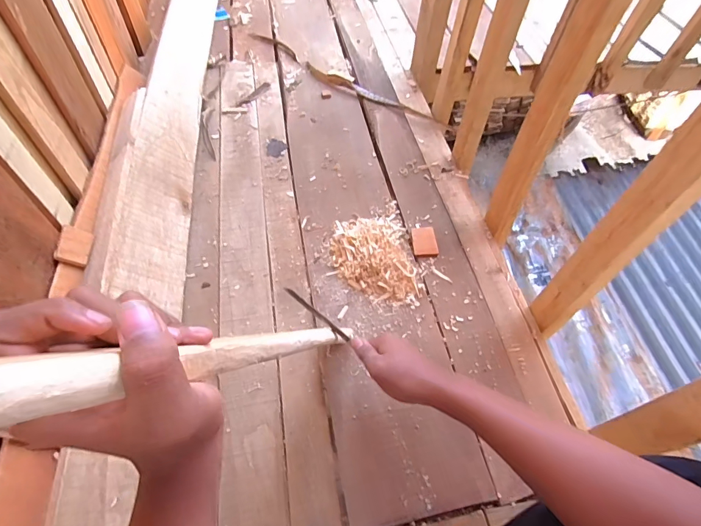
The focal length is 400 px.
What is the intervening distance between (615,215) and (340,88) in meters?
0.76

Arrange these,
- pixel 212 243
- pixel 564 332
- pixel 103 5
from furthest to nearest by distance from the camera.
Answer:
pixel 564 332, pixel 103 5, pixel 212 243

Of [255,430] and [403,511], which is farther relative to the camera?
[255,430]

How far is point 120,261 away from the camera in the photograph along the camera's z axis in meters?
0.60

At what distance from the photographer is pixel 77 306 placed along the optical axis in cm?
18.6

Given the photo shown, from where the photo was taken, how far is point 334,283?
0.69 m

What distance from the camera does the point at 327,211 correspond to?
30.84 inches

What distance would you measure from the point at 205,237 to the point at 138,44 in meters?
0.68

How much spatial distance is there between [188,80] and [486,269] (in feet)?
2.64

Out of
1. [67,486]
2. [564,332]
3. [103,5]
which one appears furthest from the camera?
[564,332]

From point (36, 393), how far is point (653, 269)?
1662 millimetres

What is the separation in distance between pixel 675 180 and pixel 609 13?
220 millimetres

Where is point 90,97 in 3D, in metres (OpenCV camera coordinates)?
(-0.487, -0.309, 0.748)

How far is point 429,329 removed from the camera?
2.121 feet

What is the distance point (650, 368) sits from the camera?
1114 millimetres

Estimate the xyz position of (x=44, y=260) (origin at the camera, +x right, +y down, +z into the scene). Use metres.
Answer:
(-0.414, -0.003, 0.541)

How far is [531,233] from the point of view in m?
1.29

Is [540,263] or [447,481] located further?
[540,263]

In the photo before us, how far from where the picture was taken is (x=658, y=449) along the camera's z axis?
0.47 m

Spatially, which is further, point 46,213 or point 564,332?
point 564,332

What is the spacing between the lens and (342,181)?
838mm

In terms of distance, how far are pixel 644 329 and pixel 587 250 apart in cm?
92.4

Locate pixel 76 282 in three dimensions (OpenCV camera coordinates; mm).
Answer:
(-391, 28, 570)
